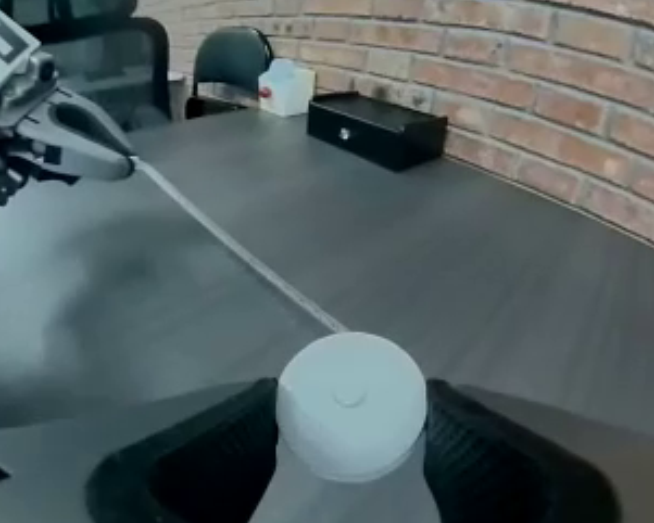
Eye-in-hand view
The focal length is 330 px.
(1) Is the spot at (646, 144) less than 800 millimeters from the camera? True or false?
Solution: true
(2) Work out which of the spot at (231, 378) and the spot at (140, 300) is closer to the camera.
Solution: spot at (231, 378)
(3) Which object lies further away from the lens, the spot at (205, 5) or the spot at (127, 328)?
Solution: spot at (205, 5)
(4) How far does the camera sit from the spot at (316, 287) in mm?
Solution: 309
